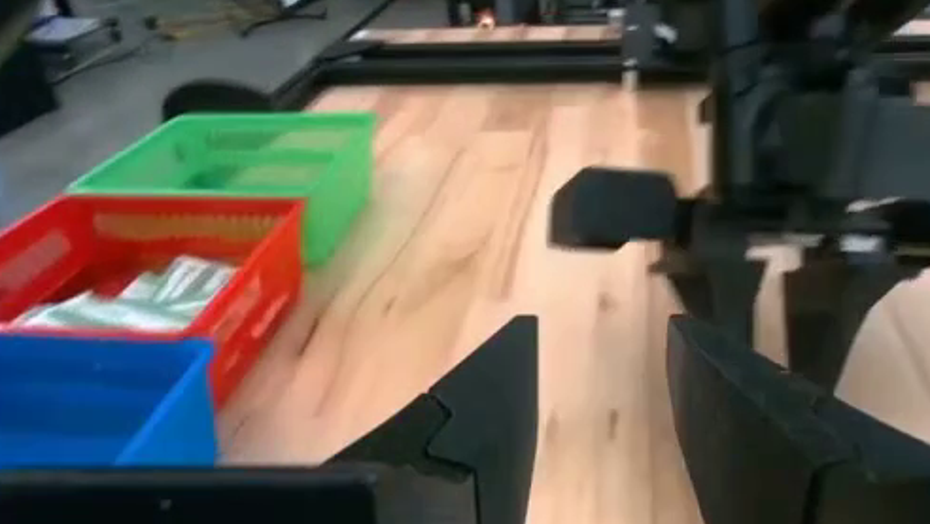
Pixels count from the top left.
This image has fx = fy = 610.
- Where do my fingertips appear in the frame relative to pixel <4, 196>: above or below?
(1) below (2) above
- 1
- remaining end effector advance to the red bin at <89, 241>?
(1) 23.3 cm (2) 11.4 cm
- 1
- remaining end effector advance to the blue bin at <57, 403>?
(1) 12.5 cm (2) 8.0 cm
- 1
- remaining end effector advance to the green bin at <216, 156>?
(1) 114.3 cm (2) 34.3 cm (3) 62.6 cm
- 2
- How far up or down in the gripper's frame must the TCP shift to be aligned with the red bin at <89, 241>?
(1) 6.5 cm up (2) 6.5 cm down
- 2
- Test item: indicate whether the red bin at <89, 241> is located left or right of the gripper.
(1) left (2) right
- 1
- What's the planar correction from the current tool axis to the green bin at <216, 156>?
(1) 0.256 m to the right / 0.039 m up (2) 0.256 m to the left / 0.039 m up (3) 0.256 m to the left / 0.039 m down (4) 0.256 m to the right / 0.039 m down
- 3
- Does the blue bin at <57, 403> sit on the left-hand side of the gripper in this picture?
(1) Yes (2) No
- 1
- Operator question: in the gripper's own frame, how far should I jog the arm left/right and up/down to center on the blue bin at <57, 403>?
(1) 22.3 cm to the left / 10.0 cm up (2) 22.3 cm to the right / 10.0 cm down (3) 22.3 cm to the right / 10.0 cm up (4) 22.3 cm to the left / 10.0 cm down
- 4
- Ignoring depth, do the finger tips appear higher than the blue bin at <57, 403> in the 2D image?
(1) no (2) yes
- 2
